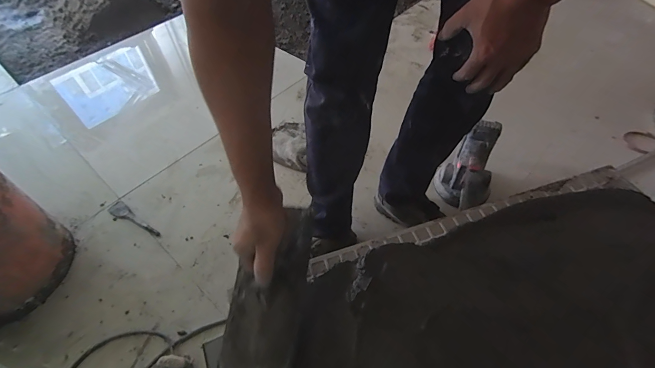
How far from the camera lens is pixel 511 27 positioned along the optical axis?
1.342 ft

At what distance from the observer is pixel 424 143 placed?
653 mm

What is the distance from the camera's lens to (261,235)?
0.428 metres

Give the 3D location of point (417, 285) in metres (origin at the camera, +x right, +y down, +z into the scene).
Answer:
(0.149, 0.167, 0.546)

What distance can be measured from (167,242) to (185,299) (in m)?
0.166

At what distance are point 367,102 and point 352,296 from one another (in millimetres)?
342

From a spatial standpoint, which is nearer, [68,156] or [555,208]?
[555,208]

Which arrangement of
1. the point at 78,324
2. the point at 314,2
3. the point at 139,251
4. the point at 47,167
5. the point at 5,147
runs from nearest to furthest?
1. the point at 314,2
2. the point at 78,324
3. the point at 139,251
4. the point at 5,147
5. the point at 47,167

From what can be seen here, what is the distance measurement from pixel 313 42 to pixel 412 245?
1.231ft

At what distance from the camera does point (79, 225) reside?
2.800 ft

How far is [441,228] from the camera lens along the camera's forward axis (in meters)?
0.607

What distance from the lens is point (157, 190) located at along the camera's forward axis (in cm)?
91.7

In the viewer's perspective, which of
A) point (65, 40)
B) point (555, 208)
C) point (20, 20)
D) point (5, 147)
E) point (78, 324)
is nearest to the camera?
point (555, 208)

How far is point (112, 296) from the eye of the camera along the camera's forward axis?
74.1cm

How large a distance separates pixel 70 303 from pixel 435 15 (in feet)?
5.221

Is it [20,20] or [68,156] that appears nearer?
[68,156]

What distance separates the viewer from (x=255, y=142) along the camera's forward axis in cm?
41.2

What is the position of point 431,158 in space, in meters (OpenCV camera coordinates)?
(0.218, -0.053, 0.695)

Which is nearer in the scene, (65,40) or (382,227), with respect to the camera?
(382,227)

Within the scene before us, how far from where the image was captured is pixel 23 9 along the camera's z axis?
5.556 ft

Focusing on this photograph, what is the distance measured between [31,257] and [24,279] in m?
0.044

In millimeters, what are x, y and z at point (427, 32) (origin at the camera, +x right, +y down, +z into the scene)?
(420, -640, 1395)

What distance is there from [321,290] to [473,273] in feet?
0.881
